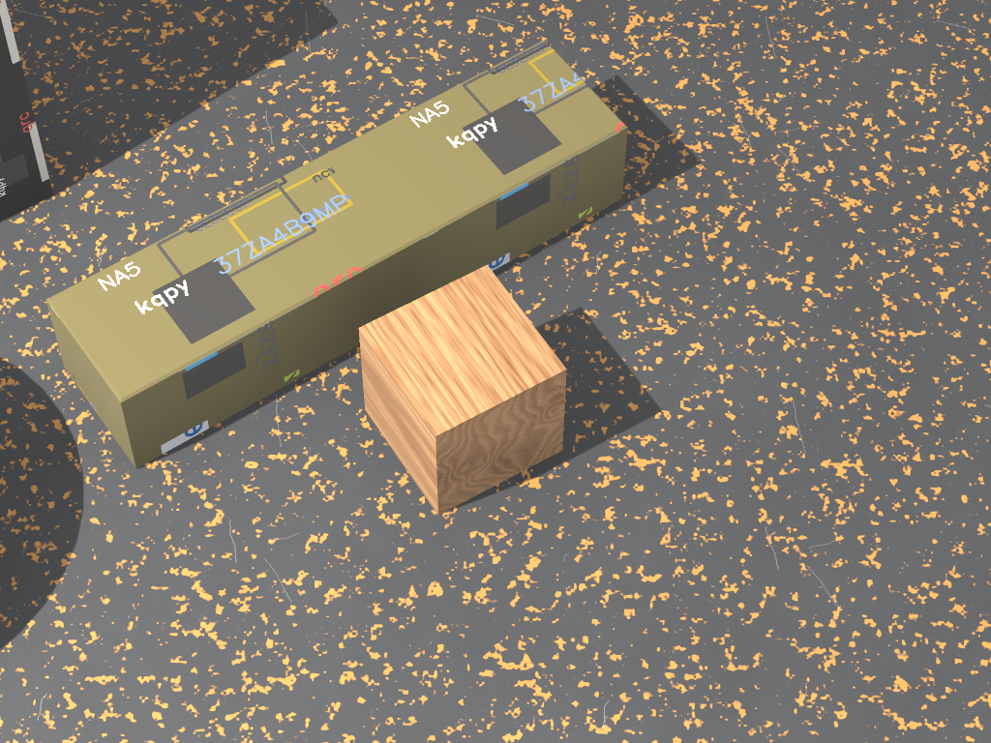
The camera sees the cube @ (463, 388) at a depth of 27 in.
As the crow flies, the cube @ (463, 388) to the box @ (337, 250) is 3 in.
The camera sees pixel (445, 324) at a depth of 27 in.
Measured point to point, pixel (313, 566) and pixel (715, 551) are 5 in apart.
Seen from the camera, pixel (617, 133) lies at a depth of 29 in.
